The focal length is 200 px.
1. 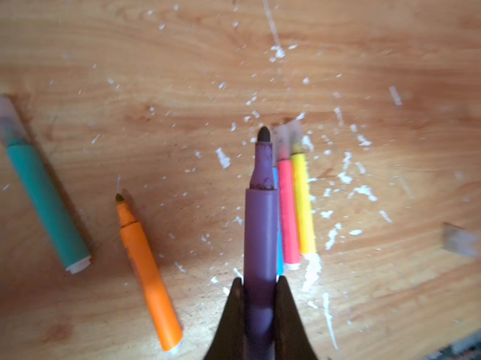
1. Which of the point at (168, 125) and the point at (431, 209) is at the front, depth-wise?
The point at (168, 125)
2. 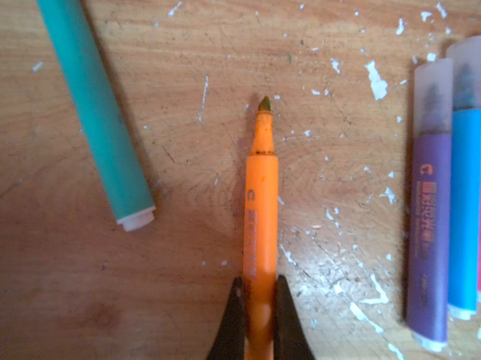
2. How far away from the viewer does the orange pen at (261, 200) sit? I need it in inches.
3.4in
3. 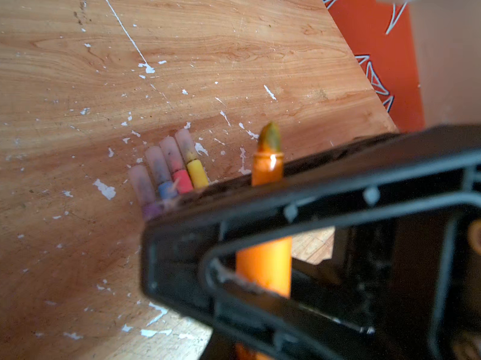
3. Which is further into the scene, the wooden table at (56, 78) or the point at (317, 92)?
The point at (317, 92)
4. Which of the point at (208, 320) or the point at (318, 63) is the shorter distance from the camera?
The point at (208, 320)
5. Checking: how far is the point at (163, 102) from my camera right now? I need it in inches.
9.3in
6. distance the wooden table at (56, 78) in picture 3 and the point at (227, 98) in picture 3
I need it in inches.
6.9in
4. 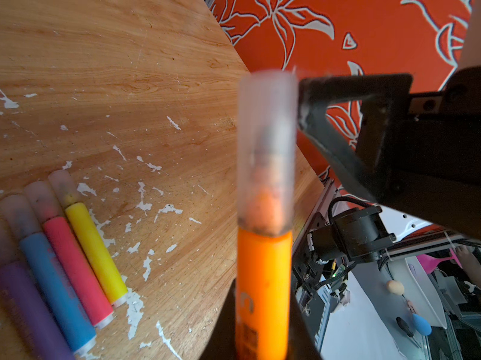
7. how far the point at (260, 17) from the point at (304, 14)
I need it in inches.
5.8in
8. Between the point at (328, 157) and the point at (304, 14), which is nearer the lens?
The point at (328, 157)
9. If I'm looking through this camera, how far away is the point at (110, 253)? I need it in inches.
8.6in
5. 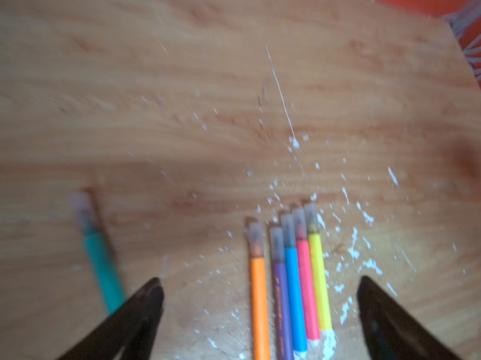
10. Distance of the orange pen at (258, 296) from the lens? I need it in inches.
8.5in
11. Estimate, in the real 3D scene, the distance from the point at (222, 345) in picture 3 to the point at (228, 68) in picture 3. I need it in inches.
12.2in
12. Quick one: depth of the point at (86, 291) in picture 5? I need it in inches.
7.7in
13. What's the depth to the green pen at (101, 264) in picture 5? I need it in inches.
7.6in
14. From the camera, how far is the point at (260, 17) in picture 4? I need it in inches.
25.0in
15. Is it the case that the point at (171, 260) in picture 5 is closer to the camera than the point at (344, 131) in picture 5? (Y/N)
Y
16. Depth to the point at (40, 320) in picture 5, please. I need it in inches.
7.3in
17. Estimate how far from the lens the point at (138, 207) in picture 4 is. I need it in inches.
10.0in
